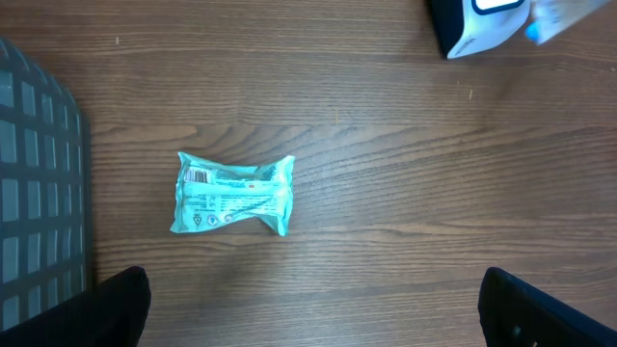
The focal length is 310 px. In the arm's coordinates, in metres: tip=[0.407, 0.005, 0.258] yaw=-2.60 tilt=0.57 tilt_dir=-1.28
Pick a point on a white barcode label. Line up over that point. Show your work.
White barcode label: pixel (196, 174)
Where the gripper would land: (272, 228)
Offset right in the image ≈ -0.080 m
Offset up in the image ≈ 0.054 m
Image right, in the arm's axes = (cos(yaw), sin(yaw)) = (cos(-2.60), sin(-2.60)) = (-0.857, -0.516)
Image up, in the arm's axes = (-sin(yaw), cos(yaw)) = (0.516, -0.857)
Move = offset right × image right + offset up × image up = -0.080 × (-0.857, -0.516) + 0.054 × (0.516, -0.857) = (0.096, -0.005) m
Goal = tip + move = (0.407, 0.005) + (0.096, -0.005) = (0.503, 0.000) m
Length of the move = √(0.096² + (-0.005)²) = 0.096 m
Already lined up (within 0.02 m)? 0.096 ≥ 0.02, so no
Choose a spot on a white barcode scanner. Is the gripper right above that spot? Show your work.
White barcode scanner: pixel (476, 23)
Where the gripper would land: (272, 228)
Offset right in the image ≈ 0.219 m
Offset up in the image ≈ 0.229 m
Image right, in the arm's axes = (cos(yaw), sin(yaw)) = (cos(-2.60), sin(-2.60)) = (-0.857, -0.516)
Image up, in the arm's axes = (-sin(yaw), cos(yaw)) = (0.516, -0.857)
Move = offset right × image right + offset up × image up = 0.219 × (-0.857, -0.516) + 0.229 × (0.516, -0.857) = (-0.070, -0.309) m
Goal = tip + move = (0.407, 0.005) + (-0.070, -0.309) = (0.337, -0.304) m
Length of the move = √((-0.070)² + (-0.309)²) = 0.317 m
Lined up (within 0.02 m)? 0.317 ≥ 0.02, so no
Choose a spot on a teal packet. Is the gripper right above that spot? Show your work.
Teal packet: pixel (226, 194)
Where the gripper would land: (272, 228)
Offset right in the image ≈ -0.048 m
Offset up in the image ≈ 0.034 m
Image right, in the arm's axes = (cos(yaw), sin(yaw)) = (cos(-2.60), sin(-2.60)) = (-0.857, -0.516)
Image up, in the arm's axes = (-sin(yaw), cos(yaw)) = (0.516, -0.857)
Move = offset right × image right + offset up × image up = -0.048 × (-0.857, -0.516) + 0.034 × (0.516, -0.857) = (0.059, -0.004) m
Goal = tip + move = (0.407, 0.005) + (0.059, -0.004) = (0.466, 0.001) m
Length of the move = √(0.059² + (-0.004)²) = 0.059 m
Lined up (within 0.02 m)? 0.059 ≥ 0.02, so no
